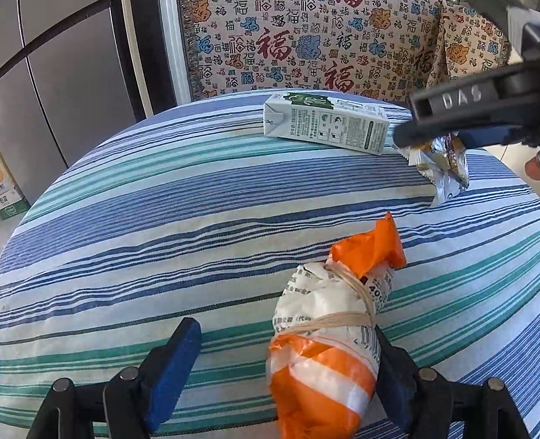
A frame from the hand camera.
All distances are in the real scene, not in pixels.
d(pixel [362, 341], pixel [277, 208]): 11.3 centimeters
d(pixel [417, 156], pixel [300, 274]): 12.4 centimeters
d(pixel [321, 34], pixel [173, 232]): 90.0 centimeters
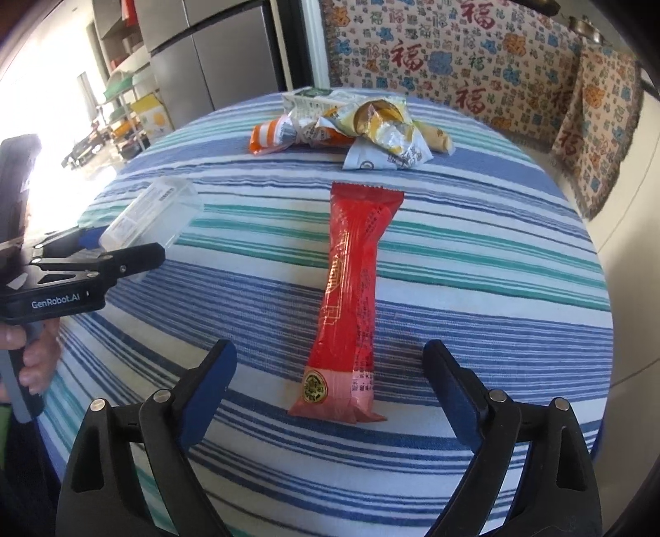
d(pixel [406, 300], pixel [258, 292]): 8.3 centimeters
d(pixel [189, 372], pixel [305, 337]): 6.1 centimeters
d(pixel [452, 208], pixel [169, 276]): 21.5 centimeters
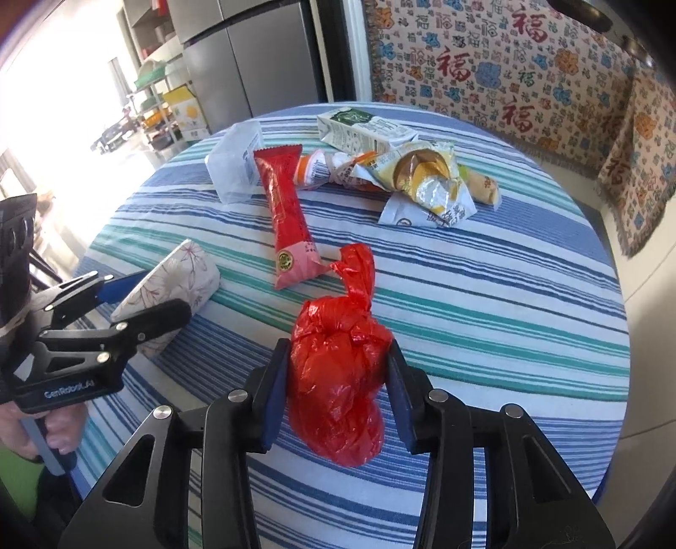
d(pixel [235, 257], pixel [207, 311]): 5.1 centimeters
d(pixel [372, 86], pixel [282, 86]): 40.1 centimeters
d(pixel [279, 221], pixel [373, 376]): 11.8 centimeters
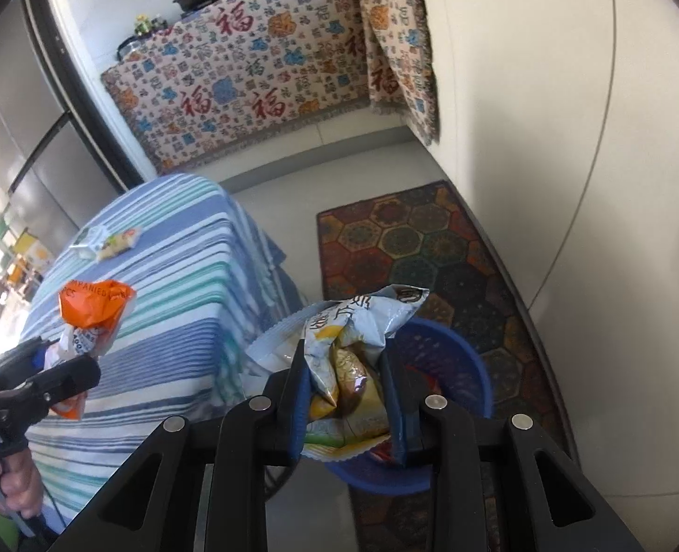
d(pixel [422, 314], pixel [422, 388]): 62.8 centimeters
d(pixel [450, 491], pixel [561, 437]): 67.3 centimeters
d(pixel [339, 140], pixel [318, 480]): 115.0 centimeters
